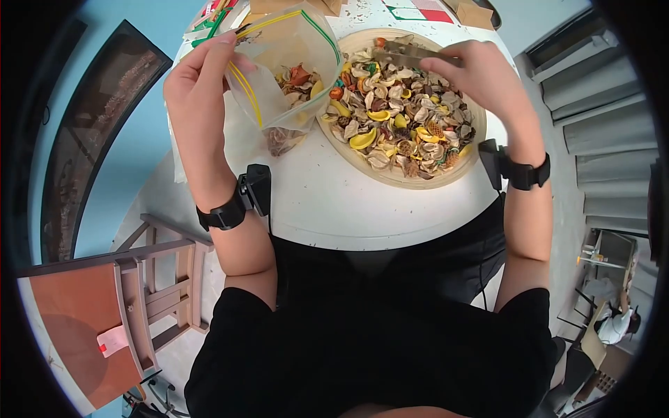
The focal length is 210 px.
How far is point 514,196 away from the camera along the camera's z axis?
21.2 cm

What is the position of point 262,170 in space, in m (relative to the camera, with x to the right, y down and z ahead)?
(-0.086, -0.045, 0.226)

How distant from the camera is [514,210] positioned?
0.220 m

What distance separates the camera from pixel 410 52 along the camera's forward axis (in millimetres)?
266

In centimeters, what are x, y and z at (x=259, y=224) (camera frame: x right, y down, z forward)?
(-11.2, 1.8, 28.9)

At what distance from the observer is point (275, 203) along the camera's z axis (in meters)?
0.322

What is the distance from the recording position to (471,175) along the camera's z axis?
12.97 inches

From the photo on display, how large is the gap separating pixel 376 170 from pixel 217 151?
7.85 inches

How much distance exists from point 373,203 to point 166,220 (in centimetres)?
113.8

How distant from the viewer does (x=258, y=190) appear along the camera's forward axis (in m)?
0.233

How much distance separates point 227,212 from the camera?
217 millimetres

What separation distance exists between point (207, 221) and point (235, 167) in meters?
0.129

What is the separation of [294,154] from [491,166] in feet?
0.944

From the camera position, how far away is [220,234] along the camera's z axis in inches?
10.07

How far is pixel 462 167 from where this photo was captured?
11.32 inches

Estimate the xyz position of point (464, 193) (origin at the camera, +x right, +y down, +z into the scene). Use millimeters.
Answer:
(224, -33, 336)
